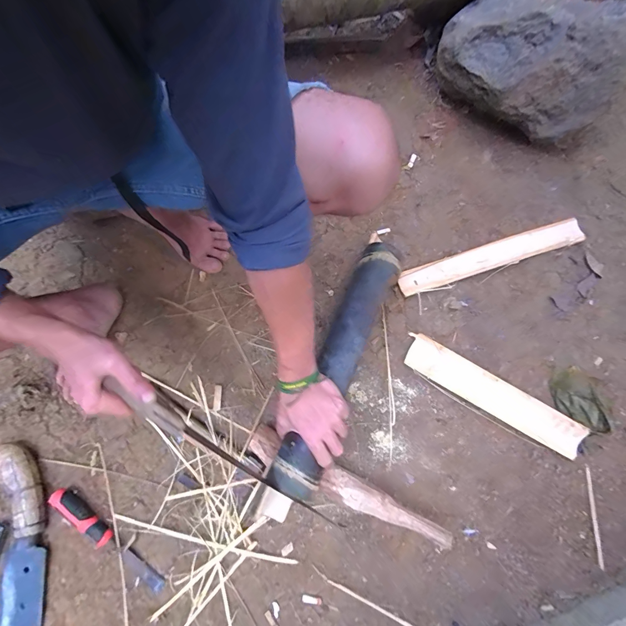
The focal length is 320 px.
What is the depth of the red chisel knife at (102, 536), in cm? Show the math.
Edges: (55, 490), (162, 590)
Real size across the view ≈ 24.2 cm
Apparent size = √((162 - 55)² + (590 - 490)²) = 146 px
Distance from the camera = focal length · real size / apparent size = 320 · 24.2 / 146 = 53.0 cm
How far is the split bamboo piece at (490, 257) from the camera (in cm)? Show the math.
Edges: (398, 287), (579, 229)
Real size across the view ≈ 38.8 cm
Apparent size = √((579 - 398)² + (287 - 229)²) = 190 px
Distance from the camera = focal length · real size / apparent size = 320 · 38.8 / 190 = 65.3 cm
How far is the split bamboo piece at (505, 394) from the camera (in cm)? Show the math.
Edges: (409, 348), (579, 445)
Real size across the view ≈ 36.2 cm
Apparent size = √((579 - 409)² + (445 - 348)²) = 196 px
Distance from the camera = focal length · real size / apparent size = 320 · 36.2 / 196 = 59.1 cm
